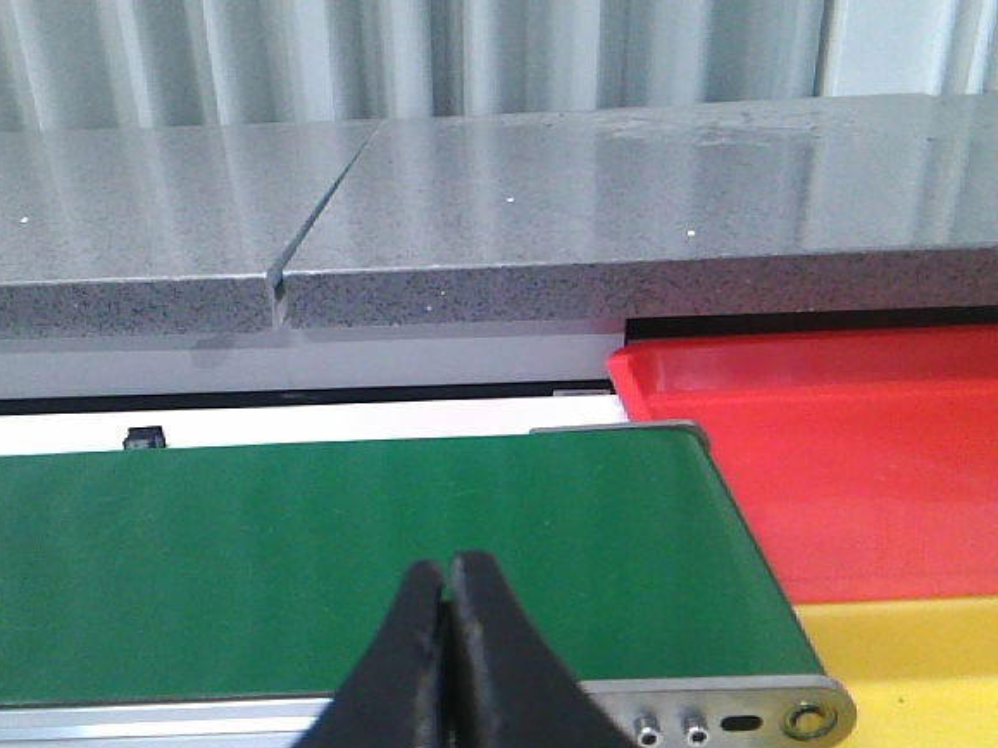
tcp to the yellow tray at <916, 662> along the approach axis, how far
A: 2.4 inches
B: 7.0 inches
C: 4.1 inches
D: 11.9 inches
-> B
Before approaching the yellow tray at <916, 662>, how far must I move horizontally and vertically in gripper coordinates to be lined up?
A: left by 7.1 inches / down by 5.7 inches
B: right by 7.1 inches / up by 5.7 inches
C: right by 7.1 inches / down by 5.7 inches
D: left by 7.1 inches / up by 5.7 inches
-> C
